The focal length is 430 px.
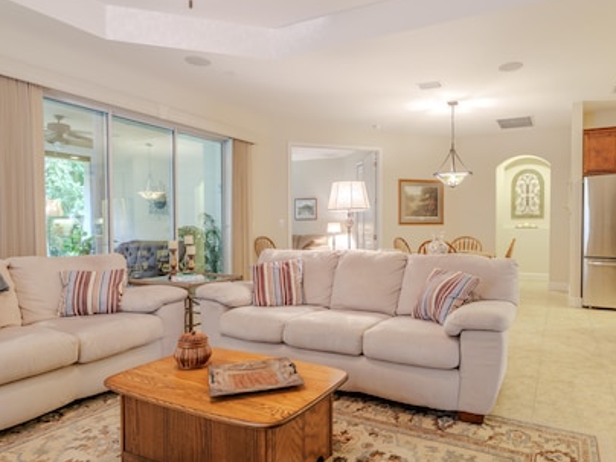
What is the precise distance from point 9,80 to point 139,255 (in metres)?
1.94

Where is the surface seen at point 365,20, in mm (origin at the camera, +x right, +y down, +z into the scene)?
(500, -1778, 3668)

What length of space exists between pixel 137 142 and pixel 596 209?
18.3 ft

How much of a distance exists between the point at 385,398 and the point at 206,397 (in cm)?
124

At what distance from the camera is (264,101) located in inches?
223

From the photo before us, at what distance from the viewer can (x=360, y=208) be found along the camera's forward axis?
4.33m

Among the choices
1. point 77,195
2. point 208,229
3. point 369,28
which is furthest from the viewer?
point 208,229

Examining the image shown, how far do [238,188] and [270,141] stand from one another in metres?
1.04

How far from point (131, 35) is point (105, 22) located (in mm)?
209

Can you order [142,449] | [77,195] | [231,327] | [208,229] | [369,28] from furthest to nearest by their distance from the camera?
[208,229] → [77,195] → [369,28] → [231,327] → [142,449]

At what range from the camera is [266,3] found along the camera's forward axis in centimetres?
367

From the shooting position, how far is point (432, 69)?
4.29 meters

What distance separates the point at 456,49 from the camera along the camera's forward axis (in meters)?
3.76

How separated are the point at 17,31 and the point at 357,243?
18.0ft

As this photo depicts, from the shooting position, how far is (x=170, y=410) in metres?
1.85

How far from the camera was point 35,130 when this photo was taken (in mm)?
3768

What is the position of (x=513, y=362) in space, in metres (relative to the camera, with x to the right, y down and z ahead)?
(1.63, 1.04, 3.24)

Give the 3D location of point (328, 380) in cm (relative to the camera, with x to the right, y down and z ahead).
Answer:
(10, 66, 189)

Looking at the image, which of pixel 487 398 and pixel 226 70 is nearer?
pixel 487 398

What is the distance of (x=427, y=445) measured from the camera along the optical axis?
2.03 meters

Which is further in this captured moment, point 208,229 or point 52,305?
point 208,229

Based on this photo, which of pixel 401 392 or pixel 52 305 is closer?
pixel 401 392

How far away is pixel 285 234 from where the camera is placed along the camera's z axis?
662cm
